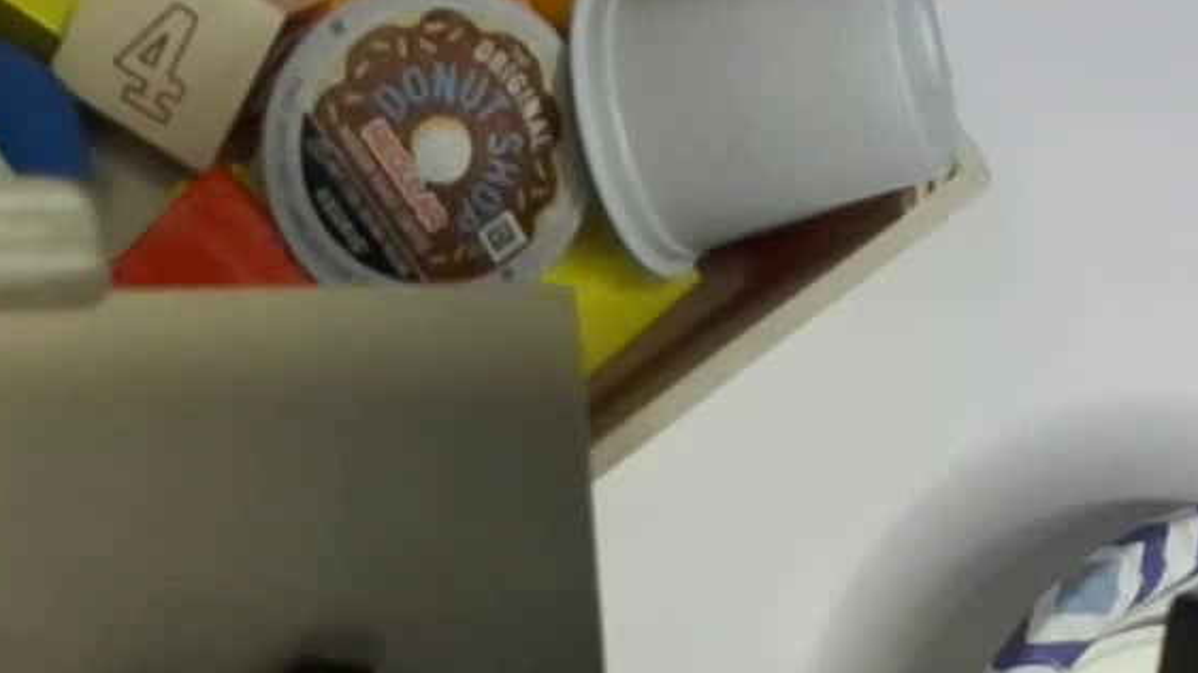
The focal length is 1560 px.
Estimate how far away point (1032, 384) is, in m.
0.32
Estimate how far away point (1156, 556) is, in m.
0.28
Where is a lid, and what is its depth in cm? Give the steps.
Pixel: (425, 175)
Endpoints: (265, 130), (570, 130)
Apparent span = 570 - 265 = 305 px
Physical span ≈ 4.5 cm
Depth = focal length · physical span / apparent span = 1560 · 4.5 / 305 = 23.0 cm
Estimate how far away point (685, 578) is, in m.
0.30
